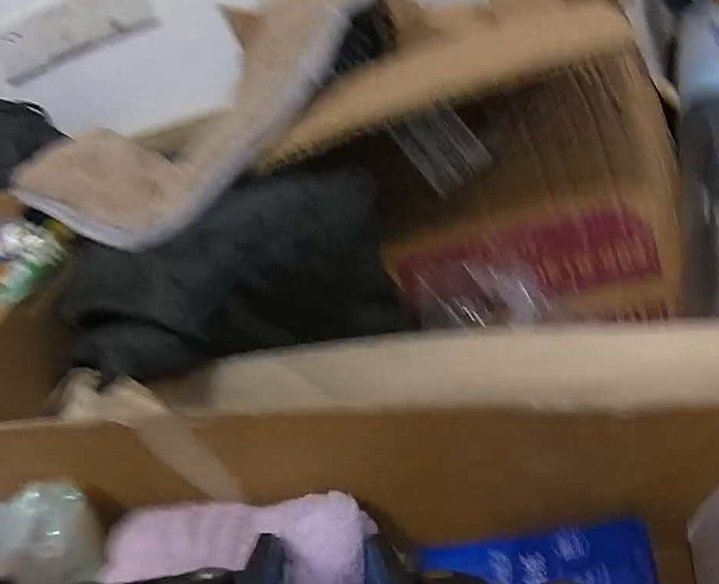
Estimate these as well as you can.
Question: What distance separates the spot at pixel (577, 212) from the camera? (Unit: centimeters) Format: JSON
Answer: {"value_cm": 31.1}

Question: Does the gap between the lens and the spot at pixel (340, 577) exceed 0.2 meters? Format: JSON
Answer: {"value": false}

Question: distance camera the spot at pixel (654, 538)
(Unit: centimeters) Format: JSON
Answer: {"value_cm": 15.9}

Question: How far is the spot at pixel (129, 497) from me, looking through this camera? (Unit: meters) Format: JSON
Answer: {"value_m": 0.189}

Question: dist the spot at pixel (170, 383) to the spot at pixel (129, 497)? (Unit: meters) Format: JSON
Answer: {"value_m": 0.071}

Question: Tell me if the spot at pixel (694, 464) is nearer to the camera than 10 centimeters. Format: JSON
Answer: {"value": false}

